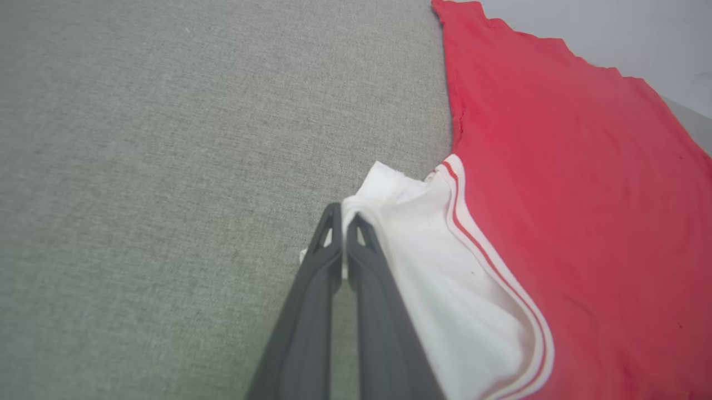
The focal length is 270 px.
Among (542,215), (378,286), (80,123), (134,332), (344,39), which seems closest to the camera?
(378,286)

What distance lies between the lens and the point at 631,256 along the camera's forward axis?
0.598 ft

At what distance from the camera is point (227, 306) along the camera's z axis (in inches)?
4.90

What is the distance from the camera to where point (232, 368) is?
11.6 cm

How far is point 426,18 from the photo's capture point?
0.297 m

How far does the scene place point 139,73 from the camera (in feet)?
0.559

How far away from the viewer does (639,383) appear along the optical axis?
139mm

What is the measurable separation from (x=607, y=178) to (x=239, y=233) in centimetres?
28.0

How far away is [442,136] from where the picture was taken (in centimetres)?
19.5

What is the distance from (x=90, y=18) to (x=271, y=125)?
0.569ft

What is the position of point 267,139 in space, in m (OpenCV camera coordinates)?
(-0.052, -0.032, 0.164)

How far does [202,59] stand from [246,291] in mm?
162

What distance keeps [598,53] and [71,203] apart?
82.7 centimetres

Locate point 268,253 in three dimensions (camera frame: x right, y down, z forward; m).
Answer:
(-0.043, 0.031, 0.137)

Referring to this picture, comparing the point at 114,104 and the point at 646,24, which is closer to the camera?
the point at 114,104

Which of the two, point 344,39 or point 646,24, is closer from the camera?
point 344,39

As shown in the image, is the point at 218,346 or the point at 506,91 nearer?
the point at 218,346

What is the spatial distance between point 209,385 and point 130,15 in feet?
0.858

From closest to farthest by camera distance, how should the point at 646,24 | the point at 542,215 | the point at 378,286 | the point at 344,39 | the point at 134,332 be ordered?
the point at 378,286 → the point at 134,332 → the point at 542,215 → the point at 344,39 → the point at 646,24

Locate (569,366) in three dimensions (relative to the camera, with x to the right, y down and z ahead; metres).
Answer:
(0.118, 0.095, 0.140)

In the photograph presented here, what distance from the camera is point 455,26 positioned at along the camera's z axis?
29.0 centimetres

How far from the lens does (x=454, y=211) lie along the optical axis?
0.165 m

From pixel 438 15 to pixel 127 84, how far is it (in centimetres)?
31.3
